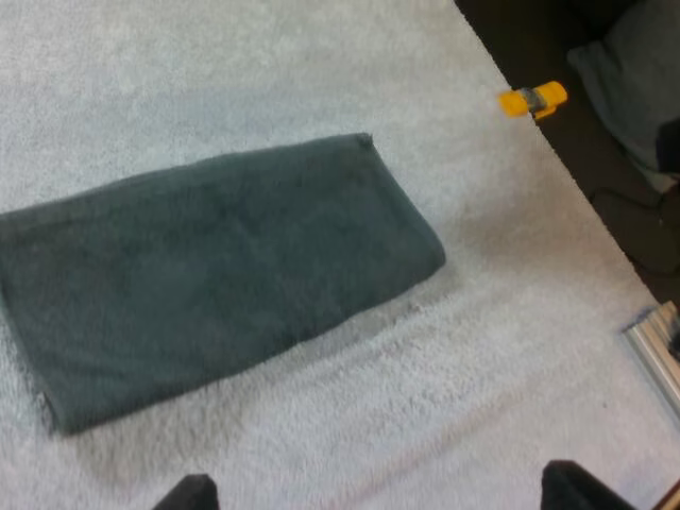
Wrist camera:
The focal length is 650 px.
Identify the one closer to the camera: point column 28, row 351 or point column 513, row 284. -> point column 28, row 351
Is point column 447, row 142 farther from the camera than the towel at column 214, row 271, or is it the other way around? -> point column 447, row 142
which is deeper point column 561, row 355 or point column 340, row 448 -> point column 561, row 355
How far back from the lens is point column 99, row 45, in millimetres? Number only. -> 377
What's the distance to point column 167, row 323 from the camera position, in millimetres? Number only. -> 331
